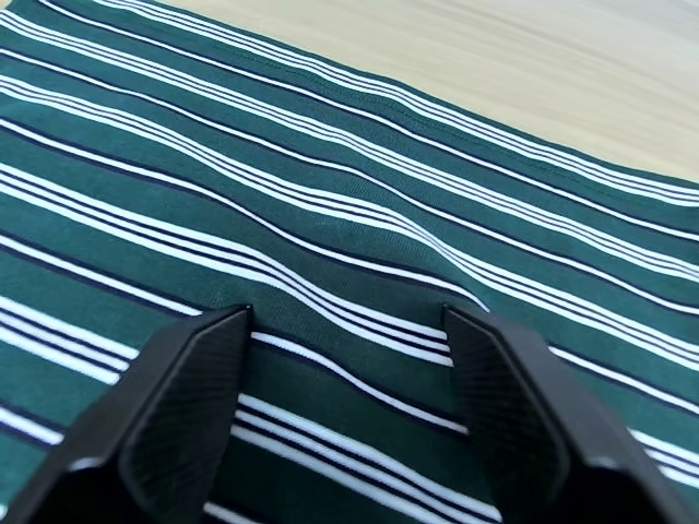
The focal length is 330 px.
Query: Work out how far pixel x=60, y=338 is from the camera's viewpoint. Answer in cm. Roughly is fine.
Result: 8 cm
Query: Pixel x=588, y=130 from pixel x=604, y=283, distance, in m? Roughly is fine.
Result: 0.08 m
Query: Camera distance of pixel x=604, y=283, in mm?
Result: 117 mm
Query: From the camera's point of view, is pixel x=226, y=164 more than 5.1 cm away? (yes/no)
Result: Yes
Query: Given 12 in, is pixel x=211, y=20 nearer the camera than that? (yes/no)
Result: Yes
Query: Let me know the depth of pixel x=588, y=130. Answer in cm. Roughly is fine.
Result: 15 cm
